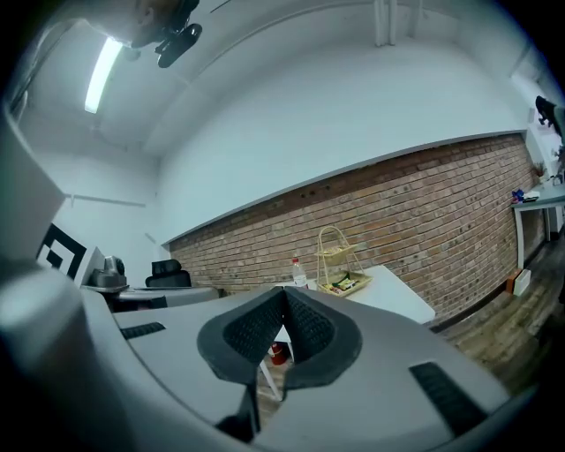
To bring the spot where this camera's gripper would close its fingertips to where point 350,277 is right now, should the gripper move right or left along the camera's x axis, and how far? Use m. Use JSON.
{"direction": "right", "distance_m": 0.355}

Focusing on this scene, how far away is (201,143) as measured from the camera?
4.499 ft

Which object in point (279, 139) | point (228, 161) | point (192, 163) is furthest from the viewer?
point (192, 163)

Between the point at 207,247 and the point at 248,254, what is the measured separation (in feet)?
2.043

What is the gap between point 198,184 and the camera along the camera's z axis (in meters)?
1.336

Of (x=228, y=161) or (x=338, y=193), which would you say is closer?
(x=338, y=193)

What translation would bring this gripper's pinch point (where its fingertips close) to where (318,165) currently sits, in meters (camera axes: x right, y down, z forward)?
(0.235, -0.435, 0.726)

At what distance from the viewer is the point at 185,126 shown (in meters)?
1.624

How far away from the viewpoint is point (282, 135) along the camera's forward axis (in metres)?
0.944

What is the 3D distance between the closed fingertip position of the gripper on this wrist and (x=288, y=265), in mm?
960

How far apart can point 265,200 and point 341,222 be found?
0.634 metres

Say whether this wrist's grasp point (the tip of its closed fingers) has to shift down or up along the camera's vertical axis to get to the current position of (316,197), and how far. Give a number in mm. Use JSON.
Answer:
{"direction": "up", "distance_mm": 245}

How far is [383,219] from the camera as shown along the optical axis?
77.5 cm

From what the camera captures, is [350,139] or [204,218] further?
[204,218]

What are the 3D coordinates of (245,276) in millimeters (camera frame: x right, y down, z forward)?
(-355, 501, 1186)

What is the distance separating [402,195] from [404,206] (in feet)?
0.242

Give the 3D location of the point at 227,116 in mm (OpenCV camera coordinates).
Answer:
(-634, -1198, 1214)

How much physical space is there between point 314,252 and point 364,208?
46.3 centimetres

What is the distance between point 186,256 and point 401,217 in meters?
2.387

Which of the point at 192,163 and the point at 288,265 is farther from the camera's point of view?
the point at 192,163

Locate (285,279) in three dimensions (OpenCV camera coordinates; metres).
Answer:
(0.015, 0.449, 1.029)

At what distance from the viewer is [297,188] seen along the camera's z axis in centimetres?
102.0

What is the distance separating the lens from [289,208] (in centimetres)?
104.3

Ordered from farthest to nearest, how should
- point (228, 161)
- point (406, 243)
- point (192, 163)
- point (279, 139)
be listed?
point (192, 163)
point (228, 161)
point (279, 139)
point (406, 243)

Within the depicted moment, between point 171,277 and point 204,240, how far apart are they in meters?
0.564

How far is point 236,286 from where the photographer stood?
1.230 meters

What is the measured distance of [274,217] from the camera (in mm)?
1089
